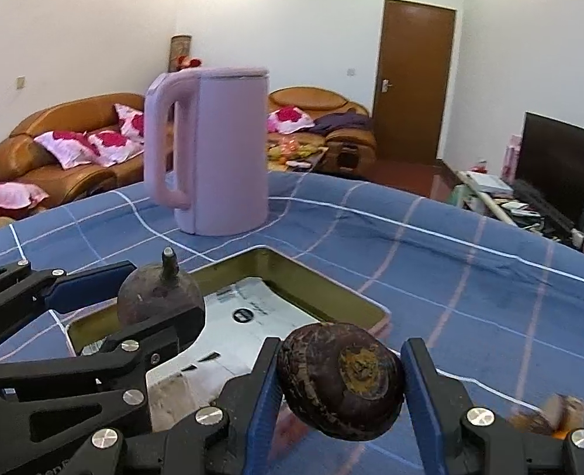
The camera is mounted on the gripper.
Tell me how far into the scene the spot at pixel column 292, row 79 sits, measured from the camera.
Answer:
403.4 centimetres
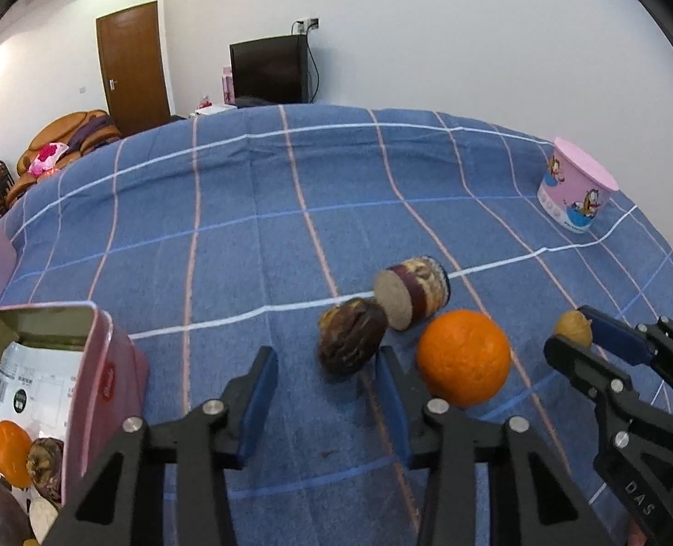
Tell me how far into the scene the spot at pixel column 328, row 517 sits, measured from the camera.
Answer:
8.1 centimetres
